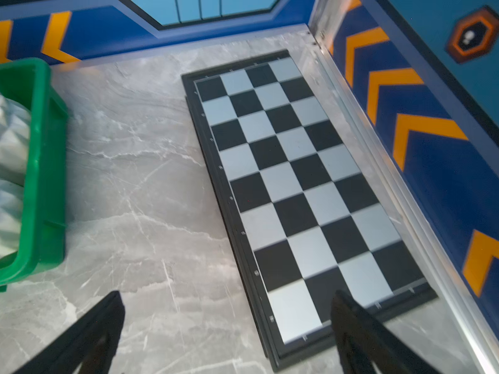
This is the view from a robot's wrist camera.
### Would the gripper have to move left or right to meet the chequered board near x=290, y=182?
Right

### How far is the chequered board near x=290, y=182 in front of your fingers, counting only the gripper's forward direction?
0.141 m

